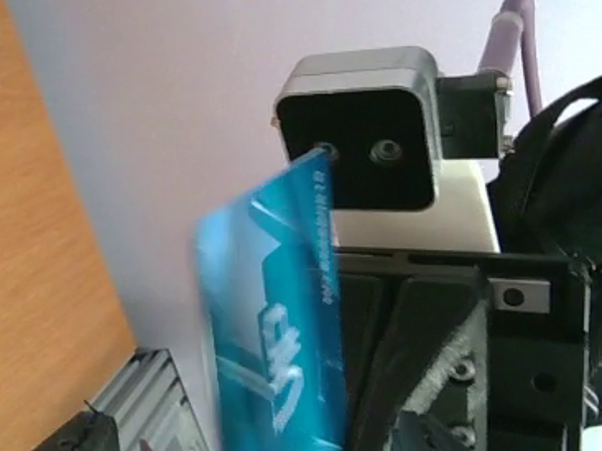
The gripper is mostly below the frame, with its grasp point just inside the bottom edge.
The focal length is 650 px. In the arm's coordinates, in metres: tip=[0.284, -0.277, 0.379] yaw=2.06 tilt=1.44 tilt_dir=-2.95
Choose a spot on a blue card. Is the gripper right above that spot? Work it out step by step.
Blue card: pixel (267, 275)
Spot straight below the gripper: (248, 446)
Error right in the picture ≈ -0.011 m, ignoring height (the point only appears right of the landing spot because of the viewpoint)
Error up in the picture ≈ 0.022 m
Picture right, in the arm's axes = (cos(yaw), sin(yaw)) = (cos(2.06), sin(2.06)) = (-0.470, 0.883)
Picture up, in the arm's axes = (-sin(yaw), cos(yaw)) = (-0.883, -0.470)
Move = error right · picture right + error up · picture up = -0.011 · (-0.470, 0.883) + 0.022 · (-0.883, -0.470) = (-0.014, -0.020) m
Target = tip + move = (0.284, -0.277) + (-0.014, -0.020) = (0.270, -0.297) m
Length of the move = √((-0.014)² + (-0.020)²) = 0.024 m
Lined up (within 0.02 m)? 0.024 ≥ 0.02, so no
